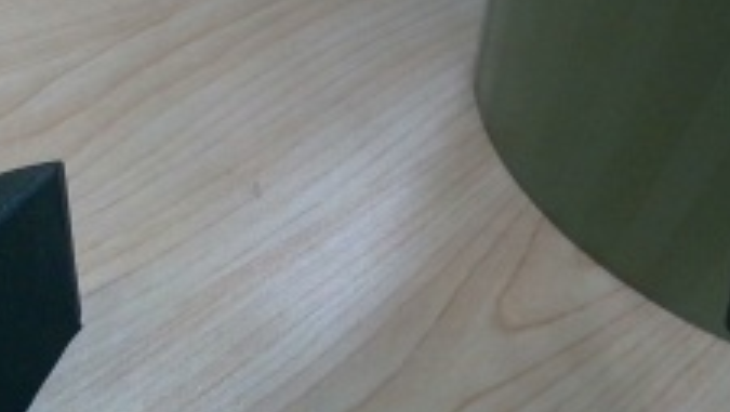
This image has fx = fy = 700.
The z-distance from the camera to the point at <624, 43> is 13.0cm.
Straight-line distance, the point at <407, 14> to the point at <624, 43>: 10.1cm.
The point at <455, 11> sits 22.4cm from the camera.
The camera is separated from the point at <303, 241> by 15.5cm.
The distance of the point at <455, 11> from the point at <423, 63> is about 3.2cm.
